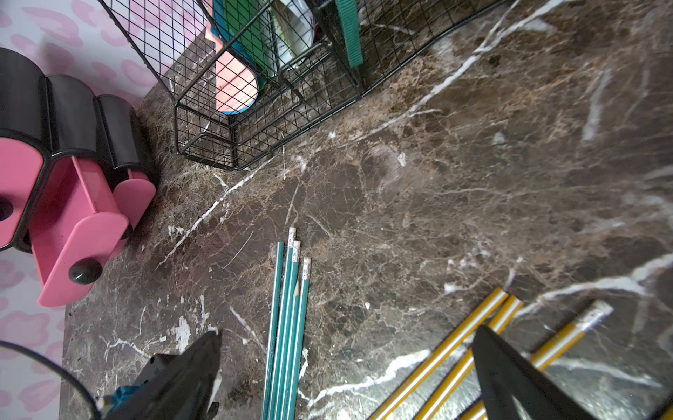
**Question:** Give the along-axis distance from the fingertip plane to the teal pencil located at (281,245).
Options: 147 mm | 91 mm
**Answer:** 147 mm

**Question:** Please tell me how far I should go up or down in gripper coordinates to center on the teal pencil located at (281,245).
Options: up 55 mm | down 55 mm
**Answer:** down 55 mm

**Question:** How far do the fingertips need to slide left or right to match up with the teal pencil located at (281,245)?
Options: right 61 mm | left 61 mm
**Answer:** left 61 mm

